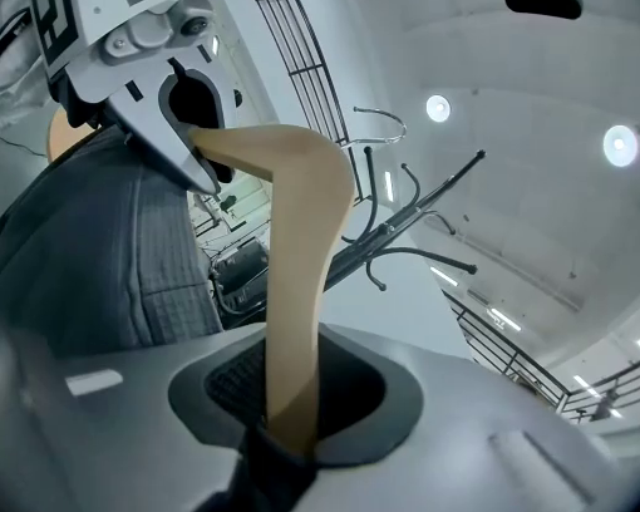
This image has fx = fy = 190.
What is the depth value of point x=434, y=77? Use m. Leave out the unit. Answer: 2.52
Say which is nearer to the lens: point x=206, y=72 or point x=421, y=163. Answer: point x=206, y=72
Hey, which is nearer the camera, point x=198, y=127 or point x=438, y=106? Answer: point x=198, y=127
Need the farther of point x=426, y=188 and point x=274, y=143 from the camera. Answer: point x=426, y=188
How long would a straight line from point x=426, y=188 to point x=206, y=72 be? Use m. Leave out the unit. Answer: 5.84
